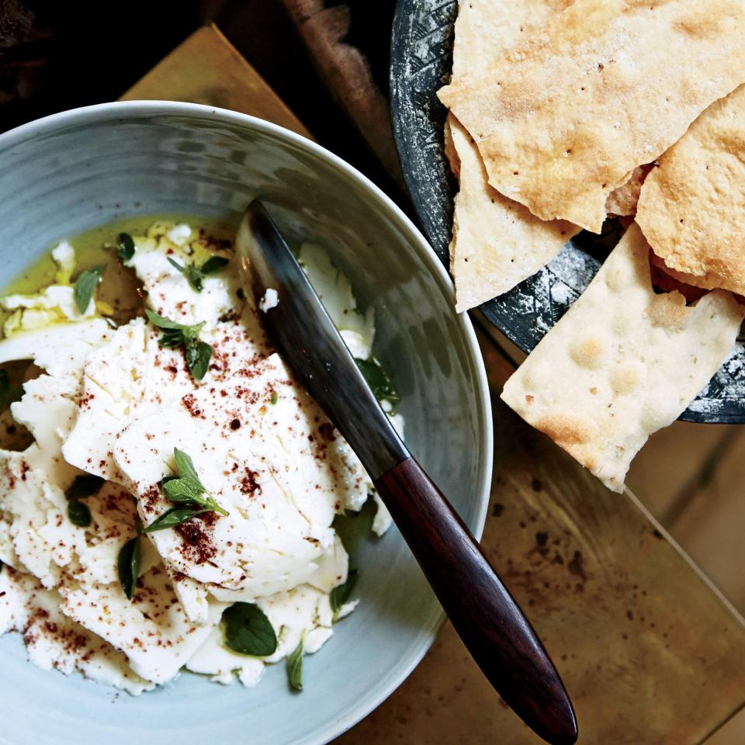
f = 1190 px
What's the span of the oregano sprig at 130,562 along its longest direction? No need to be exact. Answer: 30mm
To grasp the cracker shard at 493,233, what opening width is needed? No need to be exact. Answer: 43mm
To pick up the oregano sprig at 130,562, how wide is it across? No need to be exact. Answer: 8mm
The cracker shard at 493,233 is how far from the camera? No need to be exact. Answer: 417mm
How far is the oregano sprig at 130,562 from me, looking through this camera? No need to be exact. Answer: 423mm
